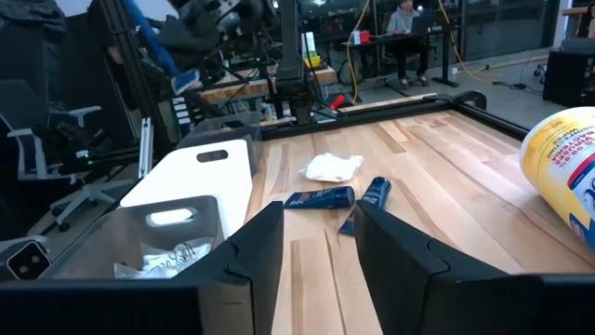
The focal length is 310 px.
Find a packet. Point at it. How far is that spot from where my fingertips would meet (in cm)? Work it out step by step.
Where the fingertips would meet: at (326, 220), depth ~ 10.9 cm
Packet: at (331, 167), depth ~ 50.8 cm
Forward = object depth - fingertip depth = 50.8 - 10.9 = 39.9 cm
Right of the fingertips ~ 4.7 cm
Down from the fingertips ~ -1.9 cm
Total distance = sqrt(forward**2 + right**2 + down**2) = sqrt(39.9**2 + 4.7**2 + (-1.9)**2) = 40.2 cm
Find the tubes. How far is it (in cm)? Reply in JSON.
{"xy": [319, 197], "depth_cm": 43.3}
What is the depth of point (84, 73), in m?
3.045
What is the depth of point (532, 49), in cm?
435.0
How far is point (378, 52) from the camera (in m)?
3.932
